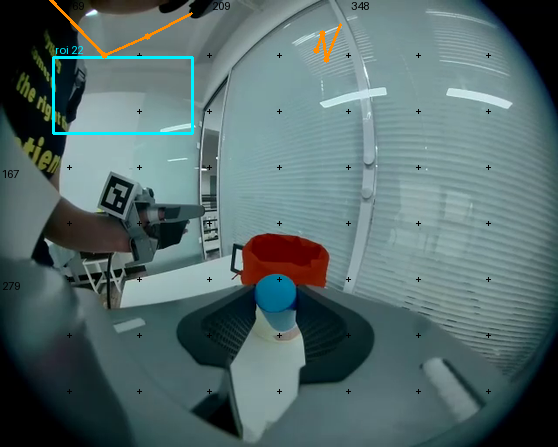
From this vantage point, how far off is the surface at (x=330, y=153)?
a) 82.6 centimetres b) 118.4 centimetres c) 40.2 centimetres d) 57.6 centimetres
c
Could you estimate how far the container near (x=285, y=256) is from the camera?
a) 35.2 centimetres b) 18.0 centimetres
a
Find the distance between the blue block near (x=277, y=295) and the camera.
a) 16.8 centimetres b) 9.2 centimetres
b
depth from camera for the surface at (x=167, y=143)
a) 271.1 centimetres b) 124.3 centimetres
b
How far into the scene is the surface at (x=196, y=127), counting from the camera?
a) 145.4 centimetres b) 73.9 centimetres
a
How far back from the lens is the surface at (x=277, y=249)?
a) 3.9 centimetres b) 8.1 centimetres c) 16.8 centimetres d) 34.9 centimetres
d
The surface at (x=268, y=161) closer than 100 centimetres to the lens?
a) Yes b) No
a
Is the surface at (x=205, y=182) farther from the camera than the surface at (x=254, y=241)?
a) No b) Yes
b
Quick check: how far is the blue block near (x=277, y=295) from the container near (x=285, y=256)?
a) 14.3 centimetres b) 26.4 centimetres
b
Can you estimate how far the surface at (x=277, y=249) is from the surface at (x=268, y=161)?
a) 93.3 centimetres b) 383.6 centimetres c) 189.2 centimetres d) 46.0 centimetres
d
